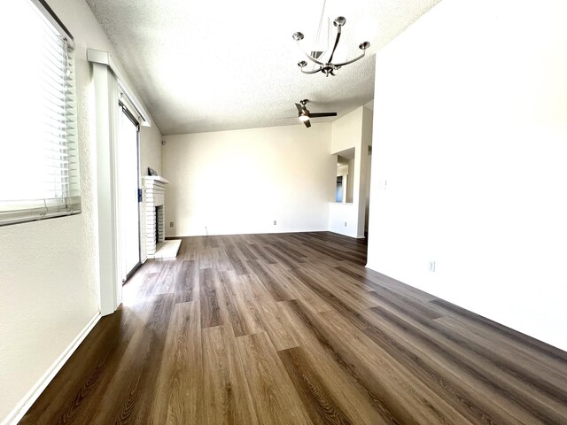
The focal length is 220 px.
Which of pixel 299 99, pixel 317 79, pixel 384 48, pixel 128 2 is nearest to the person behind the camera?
pixel 128 2

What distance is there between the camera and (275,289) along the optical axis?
2.22 meters

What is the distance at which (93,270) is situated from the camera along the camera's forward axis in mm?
1601

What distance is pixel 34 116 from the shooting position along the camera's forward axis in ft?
3.42

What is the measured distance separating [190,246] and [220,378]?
11.3ft

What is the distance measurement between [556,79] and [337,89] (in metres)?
2.85

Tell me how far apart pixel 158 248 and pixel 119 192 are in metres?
2.31

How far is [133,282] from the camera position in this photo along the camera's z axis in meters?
2.40

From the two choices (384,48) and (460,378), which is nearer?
(460,378)

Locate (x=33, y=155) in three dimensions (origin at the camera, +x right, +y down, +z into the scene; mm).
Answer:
(-1208, -276, 1042)

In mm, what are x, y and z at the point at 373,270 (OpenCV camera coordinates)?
(1186, 765, 2848)

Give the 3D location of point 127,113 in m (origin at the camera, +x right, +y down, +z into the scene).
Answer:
(-1.81, -1.14, 2.50)

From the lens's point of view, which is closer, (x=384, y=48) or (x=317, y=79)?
(x=384, y=48)

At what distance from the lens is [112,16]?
6.08 feet

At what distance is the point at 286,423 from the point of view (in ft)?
2.93

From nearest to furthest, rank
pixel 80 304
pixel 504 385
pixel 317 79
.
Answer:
1. pixel 504 385
2. pixel 80 304
3. pixel 317 79

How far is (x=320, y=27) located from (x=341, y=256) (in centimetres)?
305

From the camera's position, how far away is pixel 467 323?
1.68 metres

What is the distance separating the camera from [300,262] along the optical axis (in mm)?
3178

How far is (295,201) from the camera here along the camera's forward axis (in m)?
5.89

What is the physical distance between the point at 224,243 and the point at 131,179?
2.17m

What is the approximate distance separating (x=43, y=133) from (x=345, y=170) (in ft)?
27.7

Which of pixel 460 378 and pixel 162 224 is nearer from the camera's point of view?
pixel 460 378
